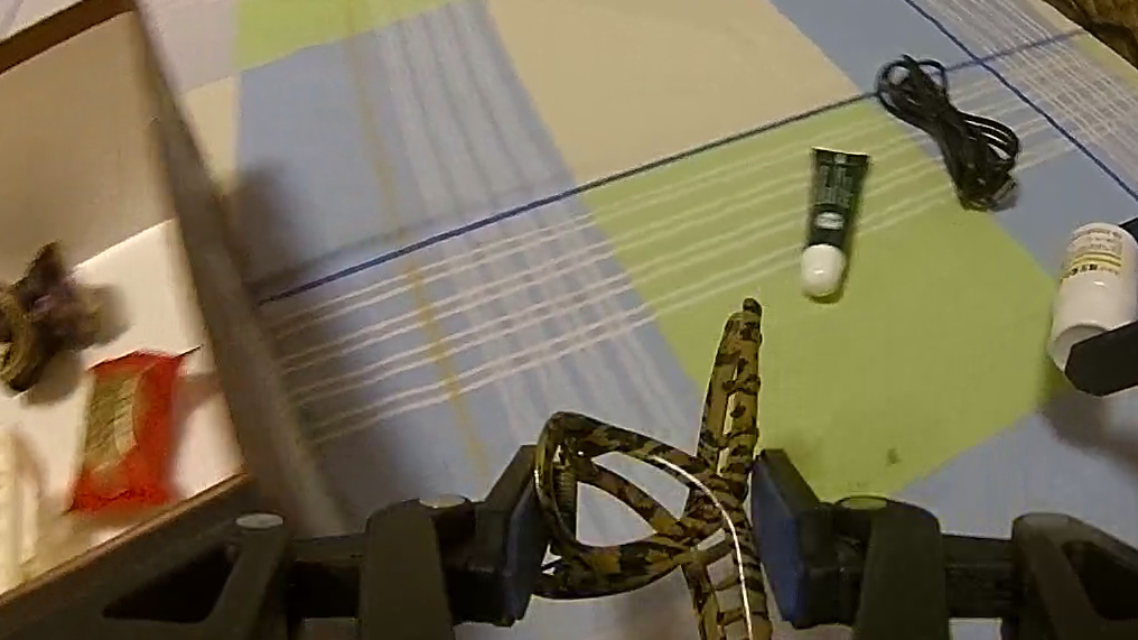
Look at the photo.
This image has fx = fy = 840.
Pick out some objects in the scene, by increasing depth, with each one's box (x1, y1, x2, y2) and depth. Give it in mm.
- red snack packet: [67, 351, 185, 518], 234 mm
- black coiled cable: [876, 55, 1020, 210], 332 mm

